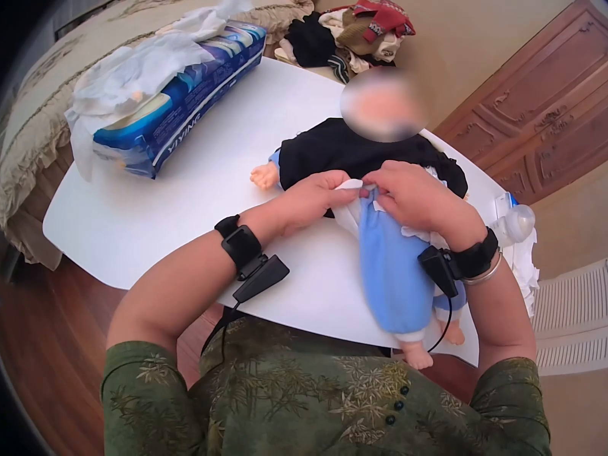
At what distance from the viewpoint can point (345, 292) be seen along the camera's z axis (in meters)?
0.31

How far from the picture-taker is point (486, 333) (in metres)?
0.21

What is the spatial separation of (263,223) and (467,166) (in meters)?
0.66

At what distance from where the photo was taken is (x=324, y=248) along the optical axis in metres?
0.32

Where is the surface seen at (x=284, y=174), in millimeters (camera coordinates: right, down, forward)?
(-27, -71, 309)

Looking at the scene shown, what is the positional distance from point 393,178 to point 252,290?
0.21 metres

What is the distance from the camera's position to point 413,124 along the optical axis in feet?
1.03

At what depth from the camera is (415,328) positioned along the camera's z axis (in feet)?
0.91

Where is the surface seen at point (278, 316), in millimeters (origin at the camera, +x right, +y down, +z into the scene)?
(-36, 114, 289)

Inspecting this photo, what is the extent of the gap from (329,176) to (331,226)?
73 mm

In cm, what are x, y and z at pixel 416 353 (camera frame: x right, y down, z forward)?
(15.6, 17.9, 27.1)

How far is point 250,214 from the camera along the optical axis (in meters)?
0.25

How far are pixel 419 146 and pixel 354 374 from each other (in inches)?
12.94

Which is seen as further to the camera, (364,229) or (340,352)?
(340,352)

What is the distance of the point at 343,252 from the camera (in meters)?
0.32

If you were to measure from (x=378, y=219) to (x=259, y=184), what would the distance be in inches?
6.66

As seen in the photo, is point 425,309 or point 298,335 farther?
point 298,335

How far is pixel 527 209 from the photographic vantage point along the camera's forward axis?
303mm

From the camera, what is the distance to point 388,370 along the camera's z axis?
21.9 centimetres

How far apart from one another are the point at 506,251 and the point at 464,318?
12.26 inches
